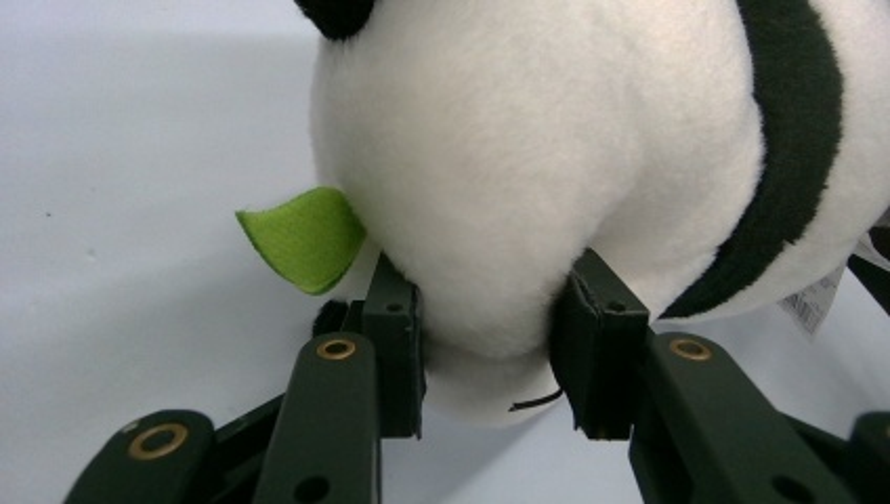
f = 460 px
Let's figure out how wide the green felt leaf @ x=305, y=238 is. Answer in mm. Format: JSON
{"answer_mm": 20}
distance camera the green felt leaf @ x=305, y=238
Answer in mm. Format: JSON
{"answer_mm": 90}
